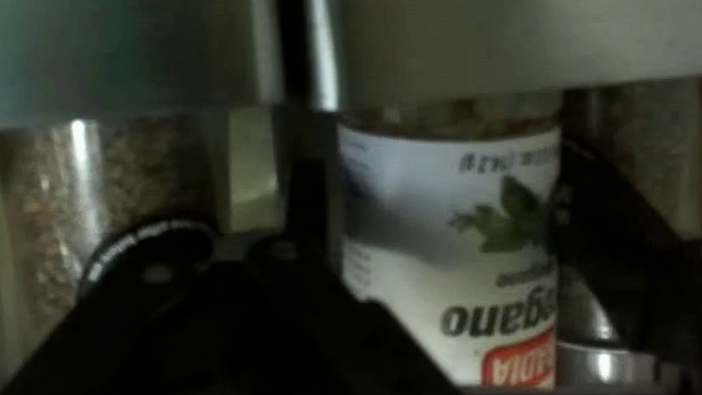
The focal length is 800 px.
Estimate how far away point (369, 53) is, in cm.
11.8
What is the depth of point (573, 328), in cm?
18.1
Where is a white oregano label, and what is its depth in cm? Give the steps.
Pixel: (469, 283)
Edges: (344, 257), (554, 258)
Size in pixels = sqrt((554 - 344)^2 + (258 - 257)^2) = 210 px
Physical size: about 3.9 cm
Distance = focal length * physical size / size in pixels = 800 * 3.9 / 210 = 14.9 cm
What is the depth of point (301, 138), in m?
0.203
